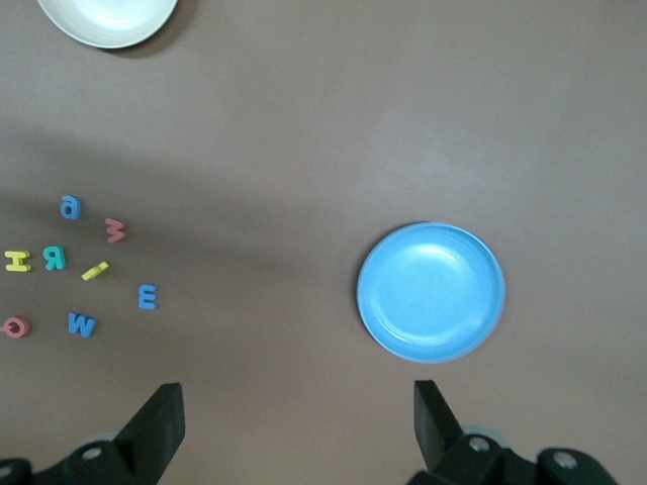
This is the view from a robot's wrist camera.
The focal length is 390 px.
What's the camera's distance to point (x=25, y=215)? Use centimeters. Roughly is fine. 57
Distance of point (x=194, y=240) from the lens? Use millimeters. 563
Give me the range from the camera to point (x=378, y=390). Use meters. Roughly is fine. 0.58
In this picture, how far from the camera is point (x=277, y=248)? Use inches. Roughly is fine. 22
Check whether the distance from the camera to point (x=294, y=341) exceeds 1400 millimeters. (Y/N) N
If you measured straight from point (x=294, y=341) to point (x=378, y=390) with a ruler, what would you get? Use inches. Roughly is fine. 6
